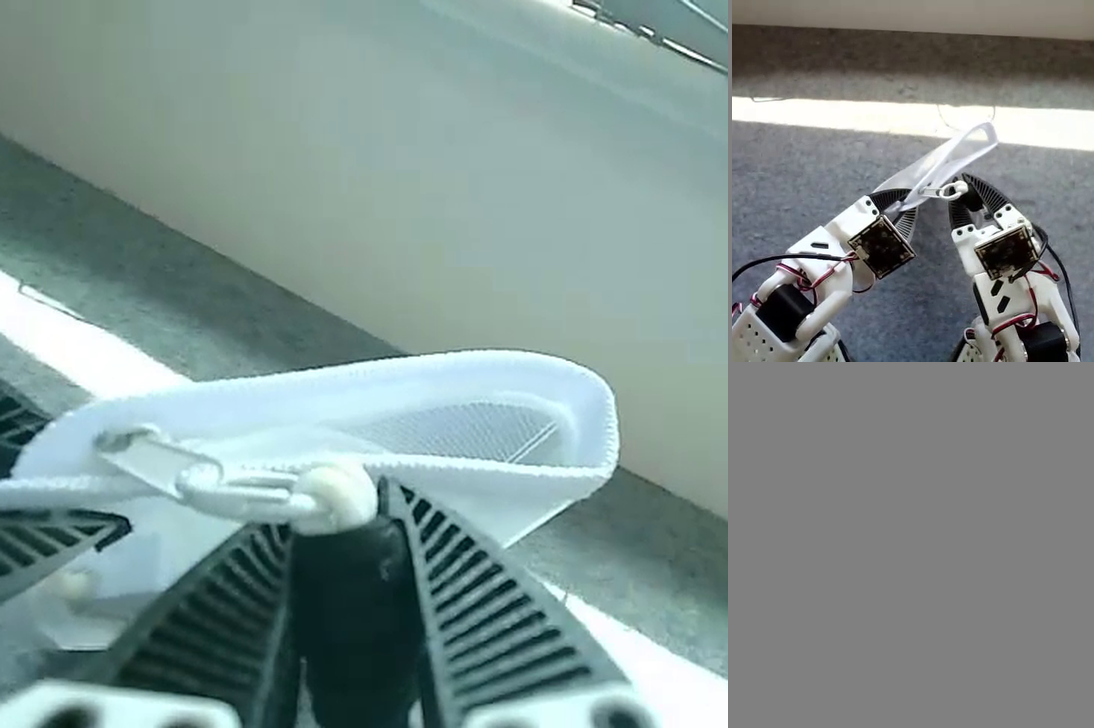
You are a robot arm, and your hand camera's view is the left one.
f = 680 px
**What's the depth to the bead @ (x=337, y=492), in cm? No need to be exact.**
approx. 12 centimetres

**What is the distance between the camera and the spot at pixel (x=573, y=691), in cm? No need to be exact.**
approx. 8 centimetres

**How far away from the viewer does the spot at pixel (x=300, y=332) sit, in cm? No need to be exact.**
approx. 55 centimetres

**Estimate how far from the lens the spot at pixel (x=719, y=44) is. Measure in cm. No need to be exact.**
approx. 36 centimetres

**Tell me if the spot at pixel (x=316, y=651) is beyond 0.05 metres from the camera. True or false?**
true

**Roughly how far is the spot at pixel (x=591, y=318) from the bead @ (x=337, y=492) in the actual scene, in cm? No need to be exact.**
approx. 40 centimetres

